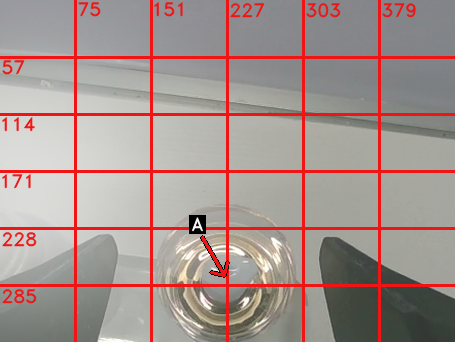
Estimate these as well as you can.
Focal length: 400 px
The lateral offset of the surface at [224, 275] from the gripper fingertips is 0.3 cm to the right.
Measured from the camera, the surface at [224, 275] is 12.9 cm away.
